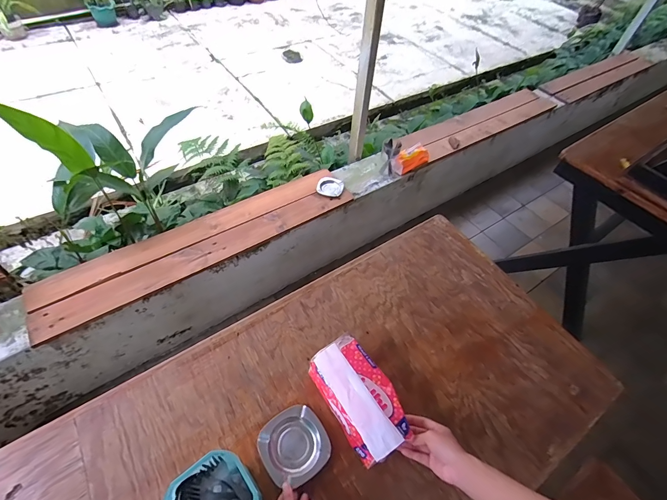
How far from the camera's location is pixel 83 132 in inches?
43.09

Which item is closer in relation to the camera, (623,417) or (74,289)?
(74,289)

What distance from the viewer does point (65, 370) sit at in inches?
46.39

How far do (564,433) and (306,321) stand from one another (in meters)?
0.542

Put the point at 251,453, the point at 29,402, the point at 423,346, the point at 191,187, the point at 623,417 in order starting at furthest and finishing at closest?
the point at 191,187, the point at 623,417, the point at 29,402, the point at 423,346, the point at 251,453

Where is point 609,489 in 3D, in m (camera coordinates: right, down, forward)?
(0.628, 0.546, 0.749)

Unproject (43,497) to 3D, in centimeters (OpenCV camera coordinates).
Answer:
(-46.7, 39.9, 53.0)

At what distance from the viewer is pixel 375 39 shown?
1.221 metres

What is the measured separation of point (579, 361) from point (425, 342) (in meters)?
0.331

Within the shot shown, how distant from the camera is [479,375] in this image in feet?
2.243

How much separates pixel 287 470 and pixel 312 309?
0.304m

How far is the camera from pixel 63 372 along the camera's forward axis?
1.179 m

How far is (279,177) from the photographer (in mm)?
1639

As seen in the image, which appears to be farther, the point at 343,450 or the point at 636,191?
the point at 636,191

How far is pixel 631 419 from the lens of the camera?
1368mm

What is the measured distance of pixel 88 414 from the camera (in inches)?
23.58

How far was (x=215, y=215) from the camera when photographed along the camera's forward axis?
1362 mm

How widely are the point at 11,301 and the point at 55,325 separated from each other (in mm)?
245

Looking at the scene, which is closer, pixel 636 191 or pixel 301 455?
pixel 301 455

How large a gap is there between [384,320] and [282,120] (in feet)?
7.424

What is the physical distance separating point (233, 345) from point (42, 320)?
0.807 metres

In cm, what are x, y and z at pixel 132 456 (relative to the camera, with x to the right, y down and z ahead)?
(-34.7, 35.6, 56.7)

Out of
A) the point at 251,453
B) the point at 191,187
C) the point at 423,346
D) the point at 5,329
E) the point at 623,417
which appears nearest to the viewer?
the point at 251,453
